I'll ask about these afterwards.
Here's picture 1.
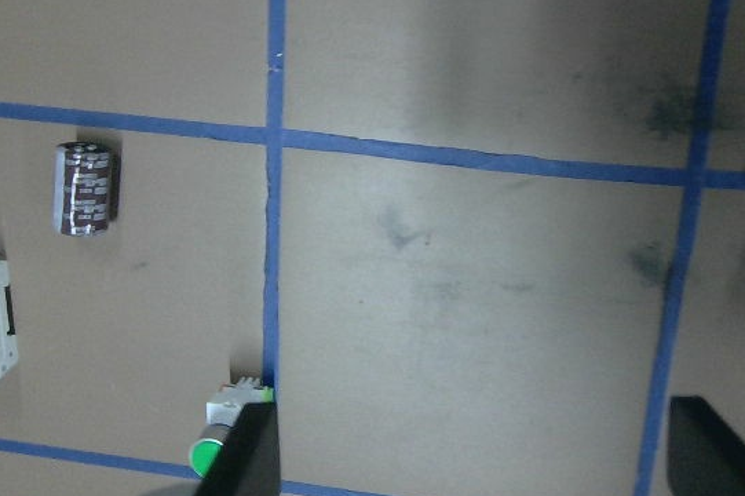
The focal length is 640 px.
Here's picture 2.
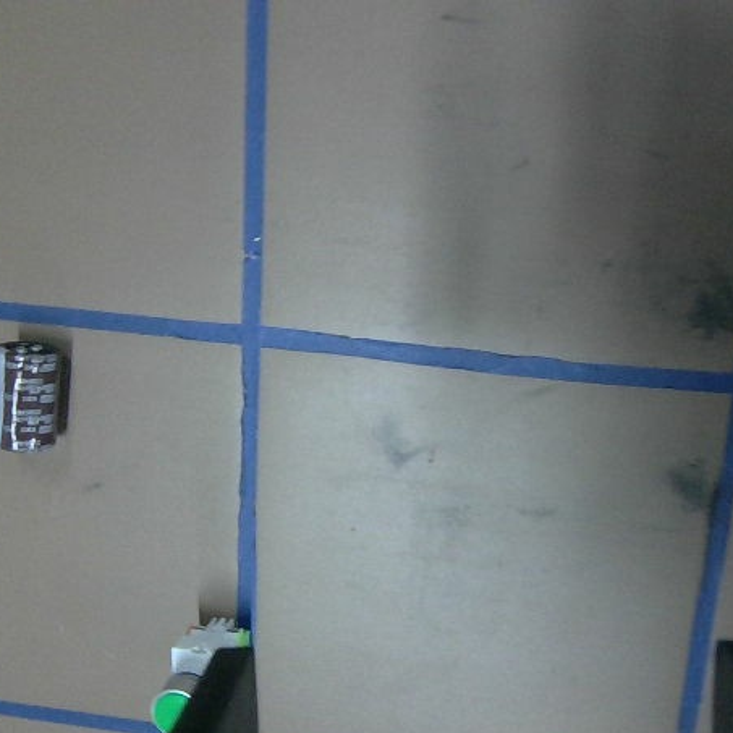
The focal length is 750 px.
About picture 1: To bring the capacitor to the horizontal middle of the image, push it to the right.
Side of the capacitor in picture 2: left.
